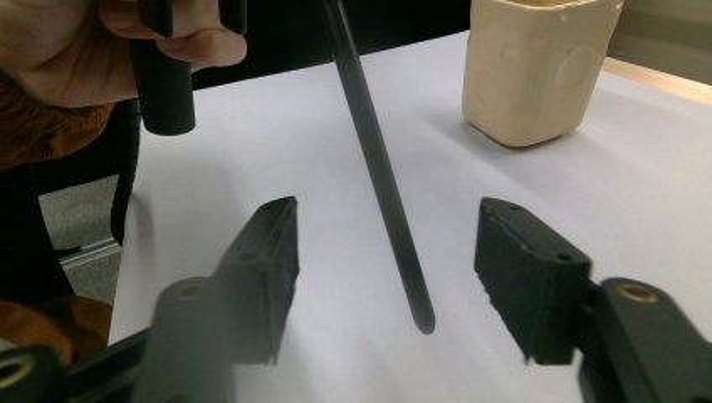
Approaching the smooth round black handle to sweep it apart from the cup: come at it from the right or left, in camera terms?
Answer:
right
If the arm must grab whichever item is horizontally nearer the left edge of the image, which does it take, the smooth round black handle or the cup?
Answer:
the smooth round black handle
